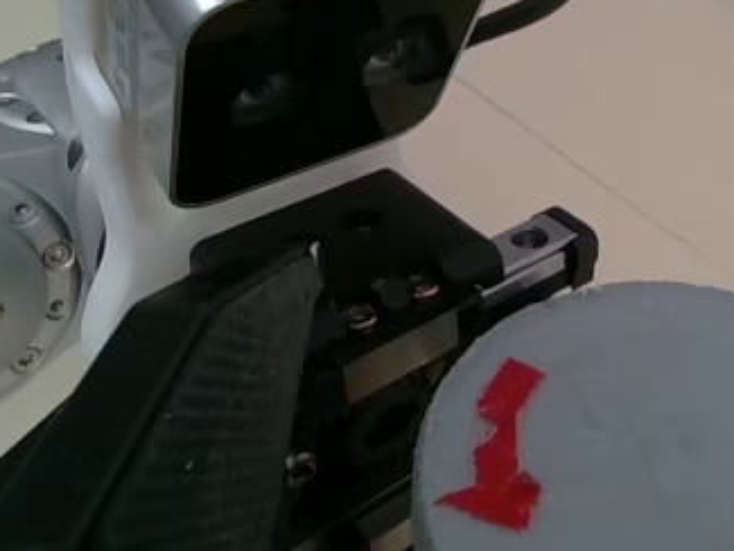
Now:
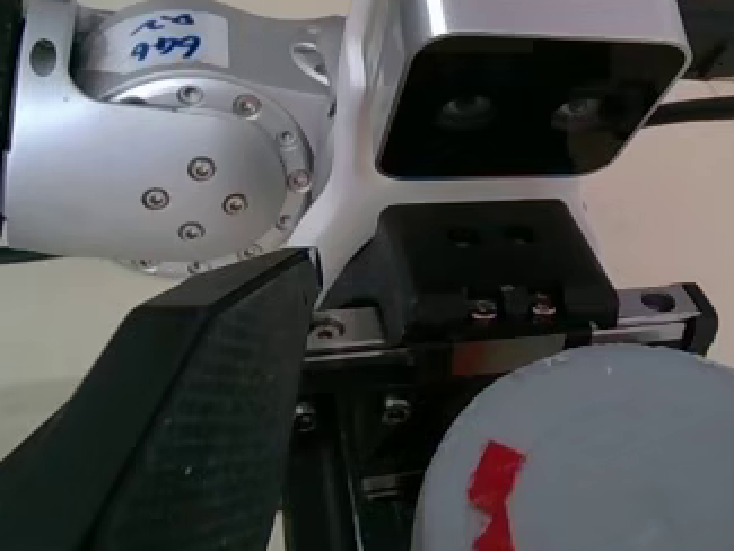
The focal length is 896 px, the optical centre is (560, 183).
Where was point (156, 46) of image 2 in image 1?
out of view
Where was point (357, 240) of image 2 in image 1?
hidden
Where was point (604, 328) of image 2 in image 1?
moved
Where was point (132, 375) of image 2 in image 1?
on the gripper
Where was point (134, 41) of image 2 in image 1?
out of view
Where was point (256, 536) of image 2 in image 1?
on the gripper
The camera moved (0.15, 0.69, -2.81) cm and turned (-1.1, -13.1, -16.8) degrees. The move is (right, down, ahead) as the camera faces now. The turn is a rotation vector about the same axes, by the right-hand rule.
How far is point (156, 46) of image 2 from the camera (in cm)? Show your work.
Same point in image 1: out of view, so can't triangulate
Estimated depth ≈ 18.2 cm
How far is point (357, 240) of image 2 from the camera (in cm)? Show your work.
Same point in image 1: hidden, so can't triangulate
Estimated depth ≈ 15.3 cm
